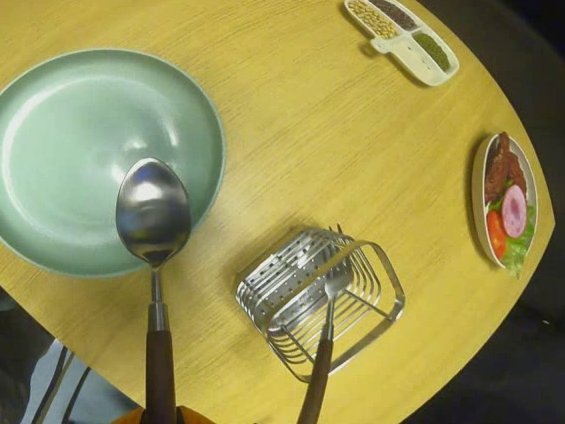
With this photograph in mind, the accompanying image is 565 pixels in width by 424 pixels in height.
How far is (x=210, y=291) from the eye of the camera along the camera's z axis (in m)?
0.271

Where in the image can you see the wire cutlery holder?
[362,296]

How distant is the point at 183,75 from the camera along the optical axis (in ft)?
0.745

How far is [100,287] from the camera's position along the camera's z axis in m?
0.237

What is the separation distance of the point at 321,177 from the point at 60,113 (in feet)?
0.747

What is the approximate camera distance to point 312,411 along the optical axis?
175mm

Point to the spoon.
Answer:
[154, 242]

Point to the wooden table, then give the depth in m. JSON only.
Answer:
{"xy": [298, 132], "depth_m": 0.289}

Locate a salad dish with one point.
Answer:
(507, 200)

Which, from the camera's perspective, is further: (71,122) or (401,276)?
(401,276)

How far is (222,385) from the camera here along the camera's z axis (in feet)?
0.923

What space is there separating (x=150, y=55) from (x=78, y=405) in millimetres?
1275

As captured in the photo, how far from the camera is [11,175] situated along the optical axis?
19.4 cm

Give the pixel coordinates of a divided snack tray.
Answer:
[401,37]

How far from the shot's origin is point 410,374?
36.6cm

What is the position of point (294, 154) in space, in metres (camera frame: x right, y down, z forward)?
(0.013, -0.058, 0.288)

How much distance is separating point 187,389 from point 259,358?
3.24 inches

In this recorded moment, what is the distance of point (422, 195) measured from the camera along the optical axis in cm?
34.2

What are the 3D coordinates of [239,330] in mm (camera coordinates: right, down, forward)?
(-36, 124, 283)

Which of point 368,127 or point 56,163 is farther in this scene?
point 368,127

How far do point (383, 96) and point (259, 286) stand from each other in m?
0.258

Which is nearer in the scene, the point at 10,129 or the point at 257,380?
the point at 10,129

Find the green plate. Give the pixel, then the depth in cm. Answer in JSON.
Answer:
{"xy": [38, 141], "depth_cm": 20.4}
